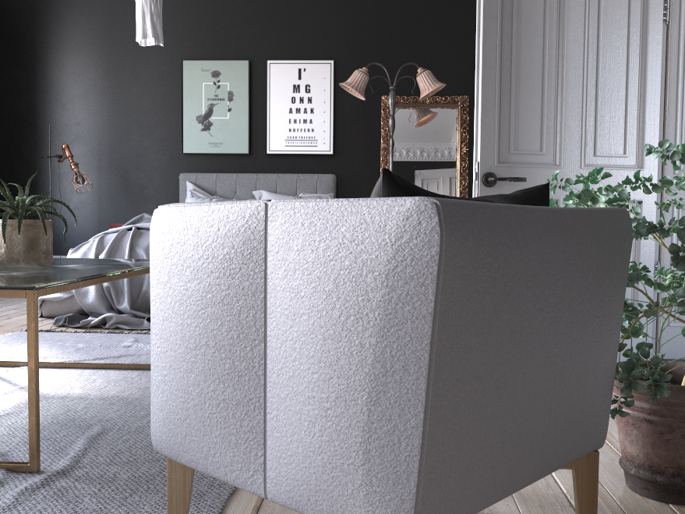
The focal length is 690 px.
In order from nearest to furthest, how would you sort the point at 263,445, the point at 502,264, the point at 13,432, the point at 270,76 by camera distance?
the point at 502,264, the point at 263,445, the point at 13,432, the point at 270,76

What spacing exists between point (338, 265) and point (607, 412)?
2.61ft

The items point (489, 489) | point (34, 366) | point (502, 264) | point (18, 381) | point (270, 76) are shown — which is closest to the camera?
point (502, 264)

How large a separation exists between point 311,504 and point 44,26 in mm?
8273

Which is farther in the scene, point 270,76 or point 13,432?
point 270,76

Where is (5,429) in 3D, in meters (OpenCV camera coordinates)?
(-1.21, 0.62, 2.50)

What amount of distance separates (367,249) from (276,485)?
485mm

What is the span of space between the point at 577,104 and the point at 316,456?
3020 millimetres

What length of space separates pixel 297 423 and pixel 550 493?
109 centimetres

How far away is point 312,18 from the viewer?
7.86 metres

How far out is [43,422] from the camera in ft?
8.50

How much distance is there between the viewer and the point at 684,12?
3.76 meters

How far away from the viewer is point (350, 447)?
1.11 metres

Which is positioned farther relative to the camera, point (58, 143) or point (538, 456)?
point (58, 143)

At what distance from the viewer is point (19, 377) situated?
3.31 meters

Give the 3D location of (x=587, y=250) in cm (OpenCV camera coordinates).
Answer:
(47, -1, 132)

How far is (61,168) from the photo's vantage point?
26.7ft

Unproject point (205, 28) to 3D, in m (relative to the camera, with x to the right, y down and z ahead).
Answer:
(-1.57, -2.62, 7.95)

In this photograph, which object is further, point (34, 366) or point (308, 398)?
point (34, 366)

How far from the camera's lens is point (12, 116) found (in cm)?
815

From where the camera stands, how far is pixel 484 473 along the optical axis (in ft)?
3.78

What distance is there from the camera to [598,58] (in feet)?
12.0

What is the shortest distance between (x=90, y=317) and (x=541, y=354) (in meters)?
4.41
